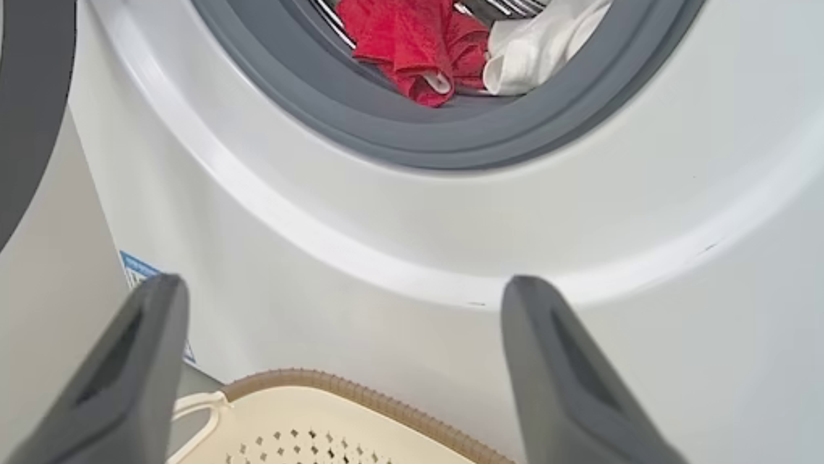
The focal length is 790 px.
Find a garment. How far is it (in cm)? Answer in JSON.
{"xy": [417, 36], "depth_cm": 49.2}
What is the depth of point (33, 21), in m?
0.500
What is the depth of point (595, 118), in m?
0.369
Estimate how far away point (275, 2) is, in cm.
51.5
